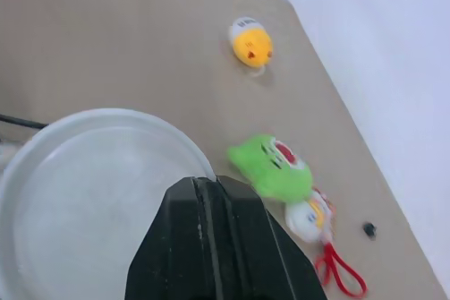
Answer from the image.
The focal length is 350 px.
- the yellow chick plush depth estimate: 55 cm
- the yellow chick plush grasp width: 6 cm
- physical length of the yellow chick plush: 9 cm
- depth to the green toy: 41 cm
